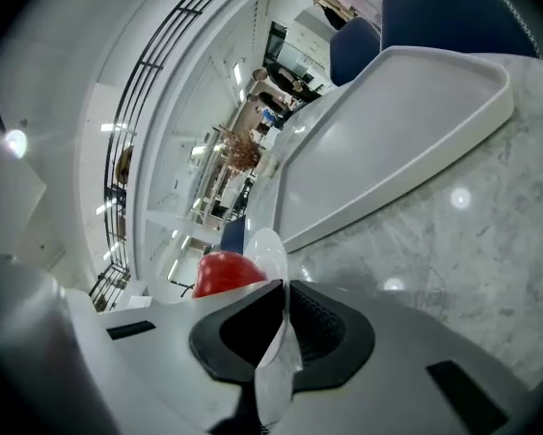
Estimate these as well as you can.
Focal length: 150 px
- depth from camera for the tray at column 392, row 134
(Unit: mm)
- 117 mm
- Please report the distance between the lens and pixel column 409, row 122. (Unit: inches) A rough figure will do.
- 4 in
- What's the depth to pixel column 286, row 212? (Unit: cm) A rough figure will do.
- 31 cm
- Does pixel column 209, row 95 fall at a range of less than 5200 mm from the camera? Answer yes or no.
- yes
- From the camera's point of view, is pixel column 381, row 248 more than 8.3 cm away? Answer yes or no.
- yes
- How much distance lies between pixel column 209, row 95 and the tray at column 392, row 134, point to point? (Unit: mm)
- 4565 mm
